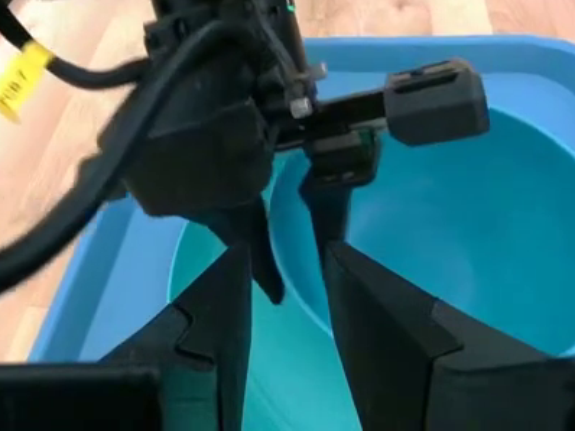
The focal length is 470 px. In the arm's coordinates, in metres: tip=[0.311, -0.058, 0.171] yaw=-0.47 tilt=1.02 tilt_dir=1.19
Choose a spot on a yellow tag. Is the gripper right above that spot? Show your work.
Yellow tag: at (16, 77)
Going straight down, the gripper lands at: (306, 415)
Error right in the image ≈ -0.102 m
Error up in the image ≈ 0.092 m
Image right, in the arm's axes = (cos(yaw), sin(yaw)) = (cos(-0.47), sin(-0.47)) = (0.892, -0.453)
Image up, in the arm's axes = (-sin(yaw), cos(yaw)) = (0.453, 0.892)
Move = error right · image right + error up · image up = -0.102 · (0.892, -0.453) + 0.092 · (0.453, 0.892) = (-0.049, 0.128) m
New position = tip + move = (0.311, -0.058) + (-0.049, 0.128) = (0.262, 0.070) m
Distance to move = √((-0.049)² + 0.128²) = 0.137 m
Lined up (within 0.02 m)? 0.137 ≥ 0.02, so no
